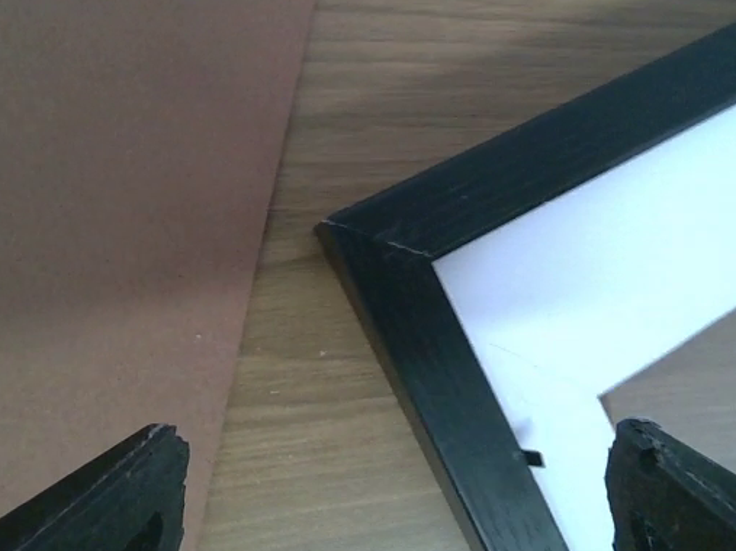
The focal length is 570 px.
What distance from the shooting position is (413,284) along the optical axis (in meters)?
0.129

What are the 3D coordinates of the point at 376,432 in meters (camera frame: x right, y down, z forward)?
(0.002, 0.041, 0.151)

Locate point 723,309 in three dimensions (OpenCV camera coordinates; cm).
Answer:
(10.9, 1.1, 17.0)

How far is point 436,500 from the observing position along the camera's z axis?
0.155 meters

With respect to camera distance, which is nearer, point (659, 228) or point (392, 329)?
point (392, 329)

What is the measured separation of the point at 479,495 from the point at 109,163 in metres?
0.117

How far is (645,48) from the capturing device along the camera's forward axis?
0.165m

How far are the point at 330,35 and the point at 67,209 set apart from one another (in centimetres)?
7.9

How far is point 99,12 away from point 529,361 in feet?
0.466

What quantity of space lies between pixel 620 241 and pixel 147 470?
0.135 m

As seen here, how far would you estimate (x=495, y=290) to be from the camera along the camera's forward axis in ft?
0.502

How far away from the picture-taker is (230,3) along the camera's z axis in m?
0.143

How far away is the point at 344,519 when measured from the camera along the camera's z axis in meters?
0.150

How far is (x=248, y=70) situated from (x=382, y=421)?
97mm

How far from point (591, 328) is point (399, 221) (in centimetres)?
7.0

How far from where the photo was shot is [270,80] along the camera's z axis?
0.477 ft

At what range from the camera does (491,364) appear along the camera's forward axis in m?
0.153

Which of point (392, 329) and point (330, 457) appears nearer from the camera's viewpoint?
point (392, 329)

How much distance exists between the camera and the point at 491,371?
0.500ft

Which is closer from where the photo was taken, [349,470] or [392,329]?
[392,329]

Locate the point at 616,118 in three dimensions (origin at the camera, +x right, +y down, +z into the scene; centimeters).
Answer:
(6.3, -4.0, 13.9)
